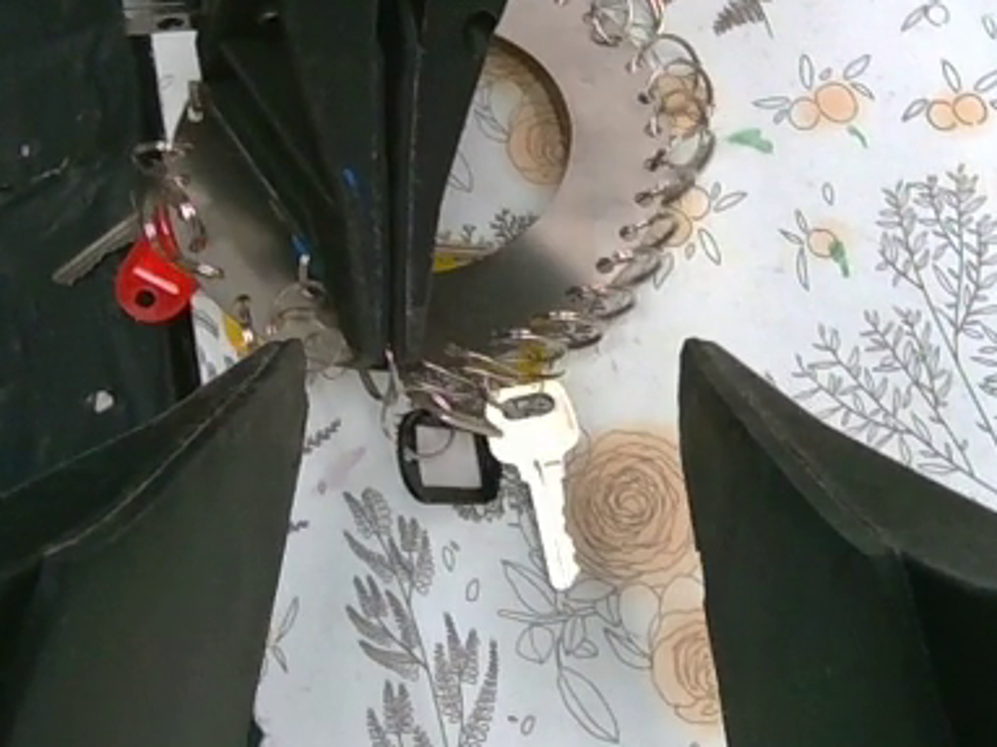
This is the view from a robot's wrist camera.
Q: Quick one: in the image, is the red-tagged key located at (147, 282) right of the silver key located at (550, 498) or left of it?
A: left
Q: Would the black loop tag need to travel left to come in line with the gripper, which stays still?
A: No
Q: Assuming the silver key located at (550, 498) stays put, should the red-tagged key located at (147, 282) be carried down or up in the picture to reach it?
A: down
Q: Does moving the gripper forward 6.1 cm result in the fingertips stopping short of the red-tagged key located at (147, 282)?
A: Yes
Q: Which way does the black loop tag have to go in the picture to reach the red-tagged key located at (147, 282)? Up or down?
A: up
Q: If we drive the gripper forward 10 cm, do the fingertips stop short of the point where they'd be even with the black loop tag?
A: No
